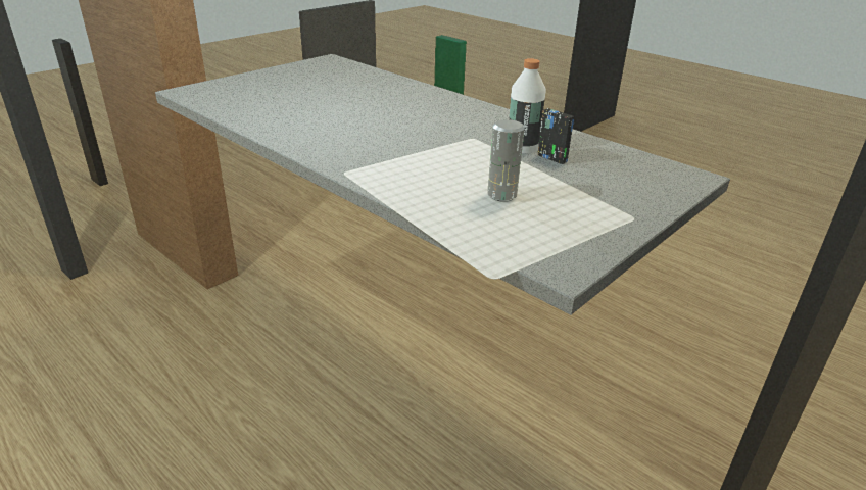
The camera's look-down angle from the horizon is 31°.
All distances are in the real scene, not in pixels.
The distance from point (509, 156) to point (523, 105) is 0.23 m.
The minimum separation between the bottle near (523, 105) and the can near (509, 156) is 0.18 m.
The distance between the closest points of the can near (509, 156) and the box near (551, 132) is 0.17 m.
